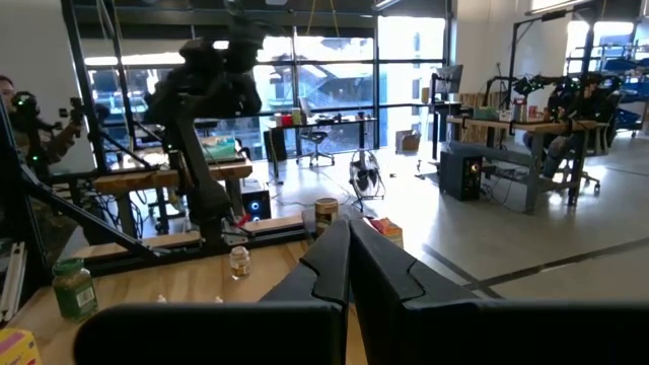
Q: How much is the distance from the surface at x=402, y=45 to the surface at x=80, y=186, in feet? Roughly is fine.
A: 14 feet
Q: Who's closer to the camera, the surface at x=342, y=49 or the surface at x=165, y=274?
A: the surface at x=165, y=274
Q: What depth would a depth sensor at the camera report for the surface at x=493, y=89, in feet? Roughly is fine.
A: 12 feet
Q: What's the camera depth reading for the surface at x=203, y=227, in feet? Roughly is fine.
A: 3 feet
